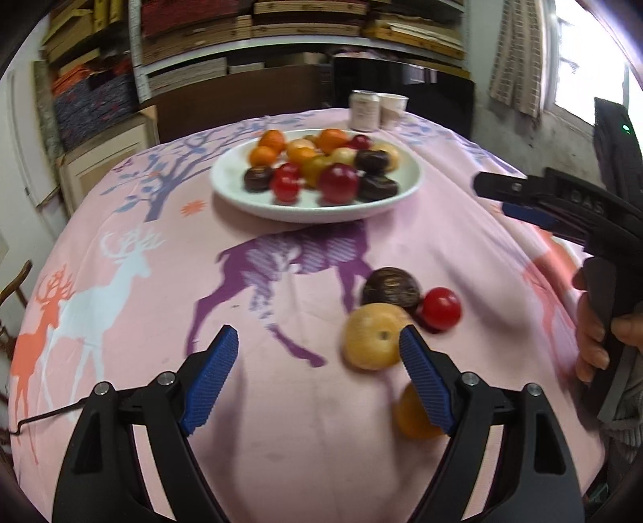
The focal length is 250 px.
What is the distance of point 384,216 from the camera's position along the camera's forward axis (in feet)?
0.81

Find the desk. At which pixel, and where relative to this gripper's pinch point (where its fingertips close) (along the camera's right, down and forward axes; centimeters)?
[121,258], offset (-21.5, -4.2, 7.7)

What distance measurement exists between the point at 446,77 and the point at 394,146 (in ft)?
4.26

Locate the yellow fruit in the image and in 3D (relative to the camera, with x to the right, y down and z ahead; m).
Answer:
(372, 336), at (0.029, 0.038, 0.126)

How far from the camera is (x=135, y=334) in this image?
0.15 m

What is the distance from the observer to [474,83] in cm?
102.0

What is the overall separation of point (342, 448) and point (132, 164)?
0.65m

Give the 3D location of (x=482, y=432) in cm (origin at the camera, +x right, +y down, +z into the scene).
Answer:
(4.7, 4.8, 4.6)

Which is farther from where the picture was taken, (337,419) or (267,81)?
(267,81)

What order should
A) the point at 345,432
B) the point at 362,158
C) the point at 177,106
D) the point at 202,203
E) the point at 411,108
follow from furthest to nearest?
the point at 411,108, the point at 177,106, the point at 202,203, the point at 362,158, the point at 345,432

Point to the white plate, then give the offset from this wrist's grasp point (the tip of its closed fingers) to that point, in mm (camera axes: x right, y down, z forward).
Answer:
(233, 181), offset (-103, -137, 149)

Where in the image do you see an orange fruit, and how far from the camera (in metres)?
(414, 414), 0.097 metres

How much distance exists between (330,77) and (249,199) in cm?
111.3

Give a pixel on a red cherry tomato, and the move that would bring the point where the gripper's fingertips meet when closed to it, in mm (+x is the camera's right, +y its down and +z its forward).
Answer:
(441, 309), offset (81, -6, 14)

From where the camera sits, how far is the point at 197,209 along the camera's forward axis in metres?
0.27

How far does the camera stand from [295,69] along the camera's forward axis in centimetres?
90.9

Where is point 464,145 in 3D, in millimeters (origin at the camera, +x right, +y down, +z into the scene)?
(316, -257, 417)

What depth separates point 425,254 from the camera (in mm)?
209

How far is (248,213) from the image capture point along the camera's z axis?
0.834ft

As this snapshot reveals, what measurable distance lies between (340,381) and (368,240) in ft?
0.43

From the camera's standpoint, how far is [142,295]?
0.582 ft

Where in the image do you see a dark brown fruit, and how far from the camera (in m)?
(390, 287), 0.158 m

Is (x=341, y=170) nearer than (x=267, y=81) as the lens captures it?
Yes
